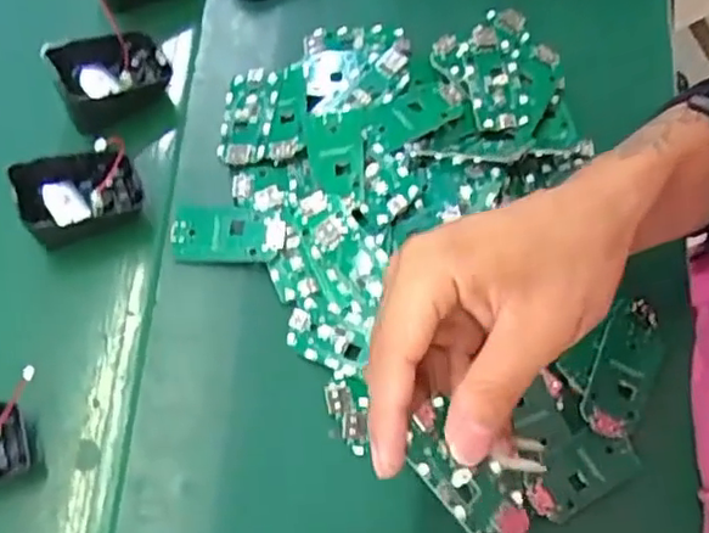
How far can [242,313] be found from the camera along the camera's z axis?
15.19 inches

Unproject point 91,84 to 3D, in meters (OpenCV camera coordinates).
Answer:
(-0.154, -0.104, 0.418)

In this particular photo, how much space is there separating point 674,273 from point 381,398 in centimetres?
24.0

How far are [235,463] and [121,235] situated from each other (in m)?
0.149

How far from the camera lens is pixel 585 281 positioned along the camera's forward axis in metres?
0.277

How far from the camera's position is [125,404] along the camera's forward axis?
36.6 centimetres

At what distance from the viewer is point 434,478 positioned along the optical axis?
0.890 ft

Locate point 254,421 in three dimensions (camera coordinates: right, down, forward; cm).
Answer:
(-5.3, 8.1, 36.1)

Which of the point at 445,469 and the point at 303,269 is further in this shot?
the point at 303,269

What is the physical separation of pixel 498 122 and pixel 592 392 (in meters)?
0.159

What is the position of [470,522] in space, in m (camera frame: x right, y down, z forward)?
(0.044, 0.100, 0.275)

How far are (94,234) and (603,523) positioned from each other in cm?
32.9

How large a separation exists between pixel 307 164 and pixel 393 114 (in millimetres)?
57

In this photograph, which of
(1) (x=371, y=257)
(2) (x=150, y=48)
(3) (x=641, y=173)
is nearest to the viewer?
(3) (x=641, y=173)

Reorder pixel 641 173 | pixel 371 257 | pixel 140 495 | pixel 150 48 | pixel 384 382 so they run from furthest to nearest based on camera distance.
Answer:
pixel 150 48 → pixel 371 257 → pixel 140 495 → pixel 641 173 → pixel 384 382

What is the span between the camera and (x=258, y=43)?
0.472 m

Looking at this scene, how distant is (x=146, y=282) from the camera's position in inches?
15.49

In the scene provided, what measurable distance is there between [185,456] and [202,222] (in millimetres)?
133

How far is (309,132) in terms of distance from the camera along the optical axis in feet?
1.381

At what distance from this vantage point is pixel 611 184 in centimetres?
30.2

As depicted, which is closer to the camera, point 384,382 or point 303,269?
point 384,382

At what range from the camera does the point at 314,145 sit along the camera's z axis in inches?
16.51

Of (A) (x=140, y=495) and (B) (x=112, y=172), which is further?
(B) (x=112, y=172)
